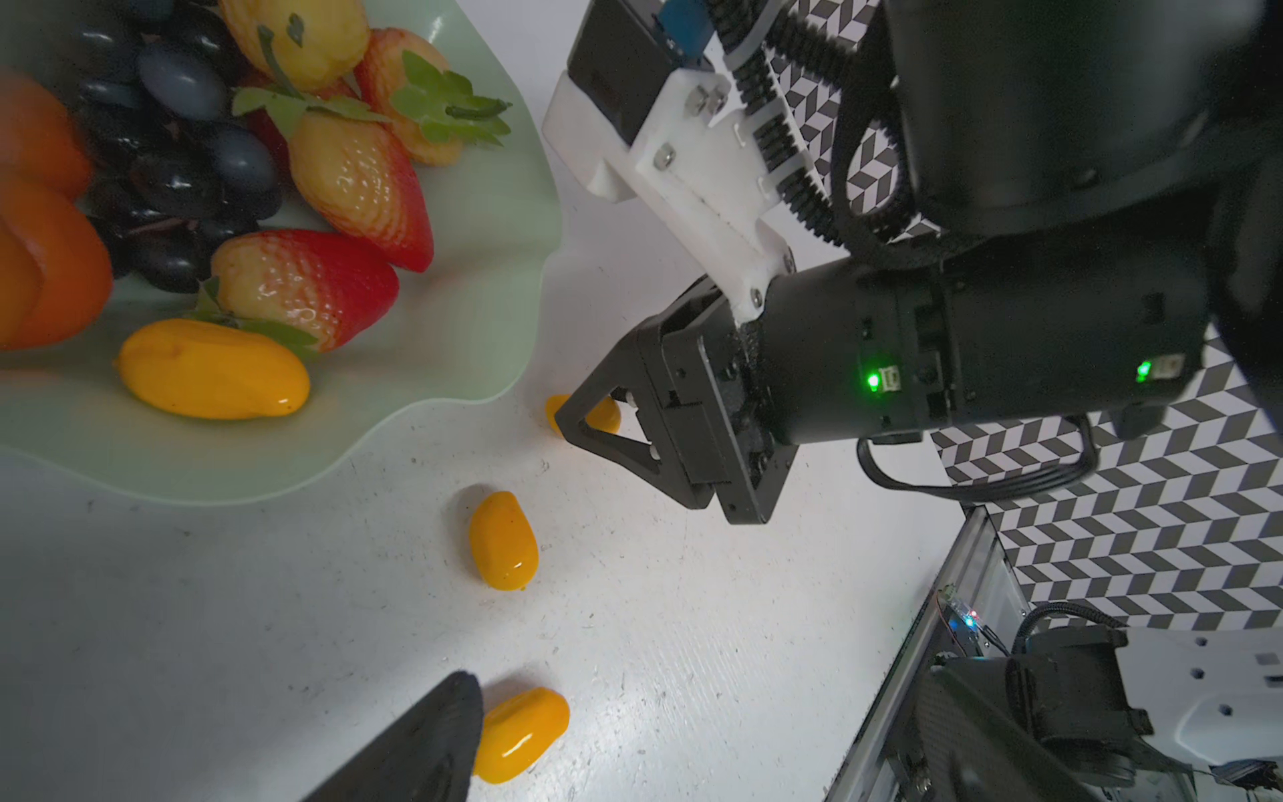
Planning a pinch grasp on the strawberry seen at [318, 282]: how wide is it?
1. 3.3 cm 2. 1.6 cm
1

Please tell me the depth of the fruit bowl as seen from the camera.
1. 8.5 cm 2. 16.6 cm
2

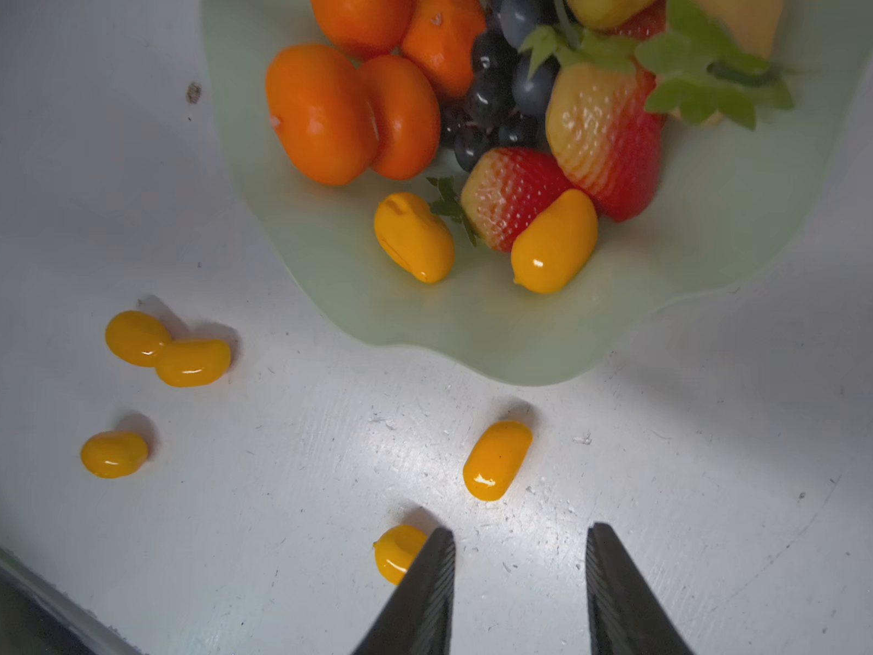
Planning a pinch grasp on the tangerine seen at [322, 114]: how wide is it?
1. 3.5 cm 2. 5.8 cm 3. 9.4 cm
1

Please tell me the depth of the tangerine seen at [322, 114] as seen from the camera.
1. 44.2 cm 2. 12.8 cm 3. 23.8 cm
2

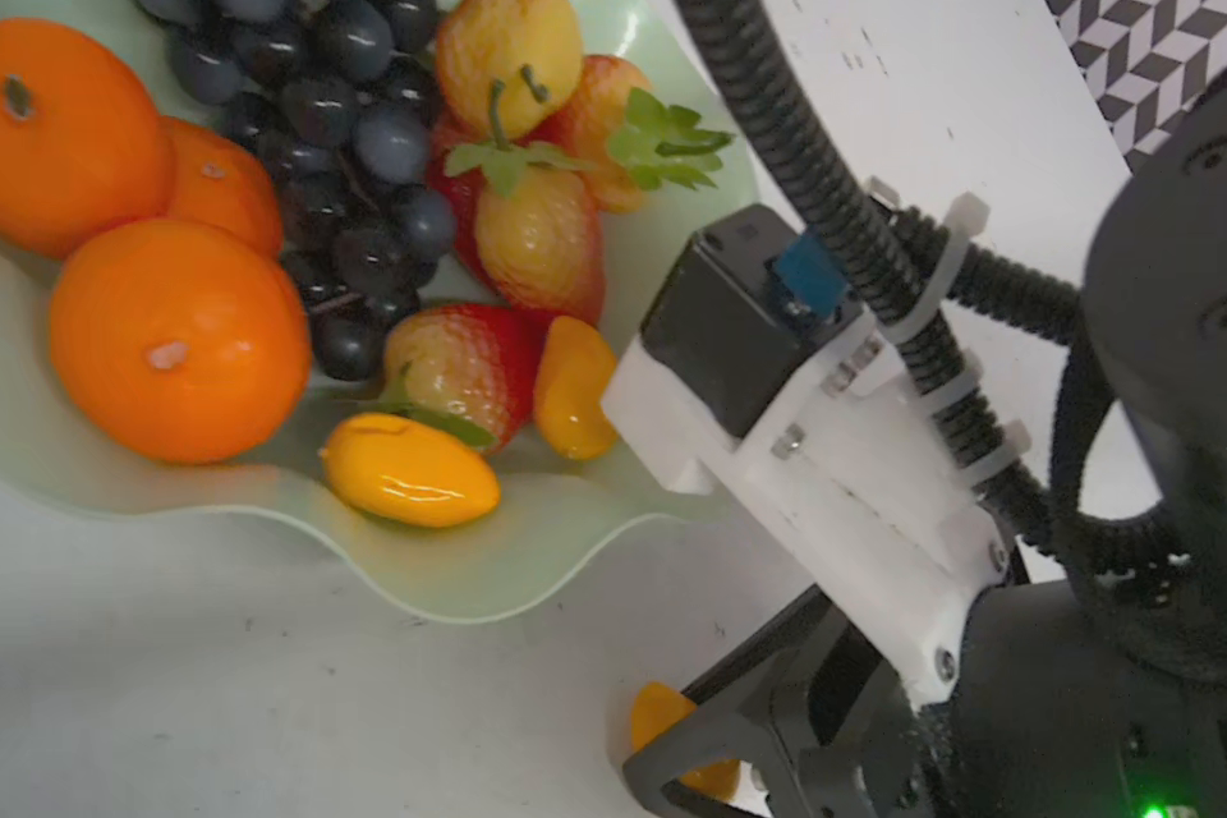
Please tell me the depth of the strawberry seen at [540, 235] as seen from the camera.
1. 38.0 cm 2. 22.6 cm 3. 107.4 cm 4. 63.9 cm
2

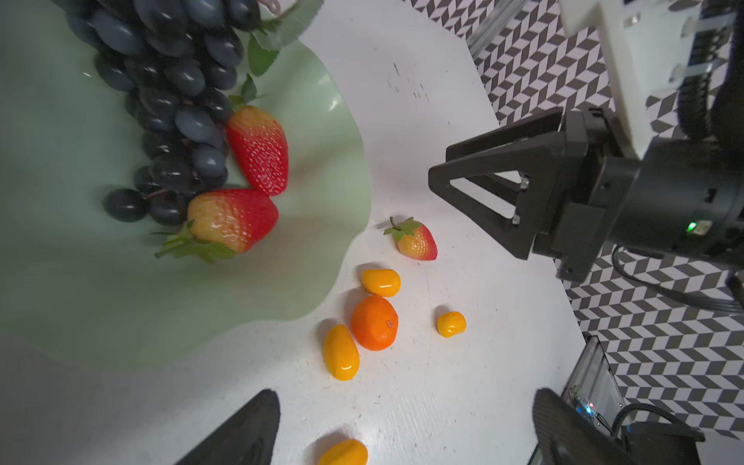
Please tell me the depth of the strawberry seen at [257, 139] as seen from the camera.
1. 17.7 cm 2. 9.5 cm
1

